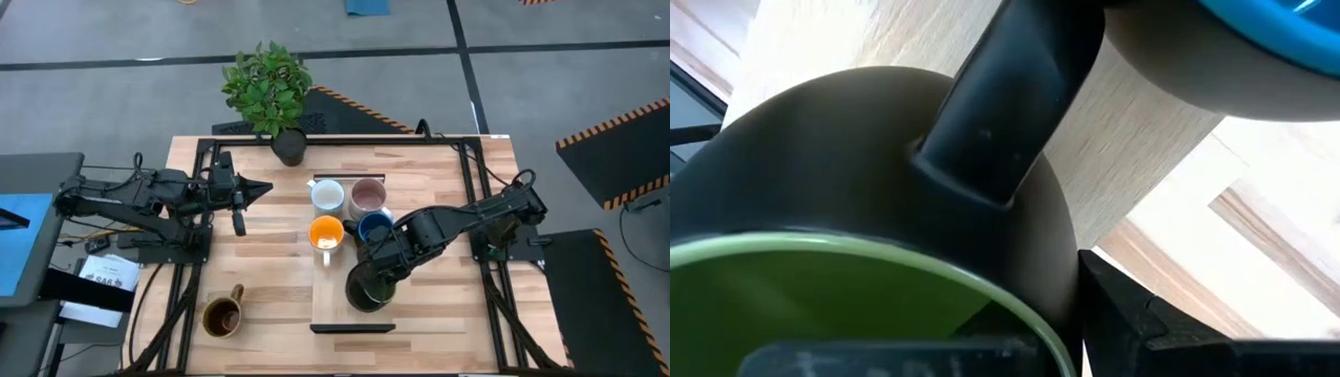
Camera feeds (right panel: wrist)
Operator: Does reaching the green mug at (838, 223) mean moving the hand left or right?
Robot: From what I can see, left.
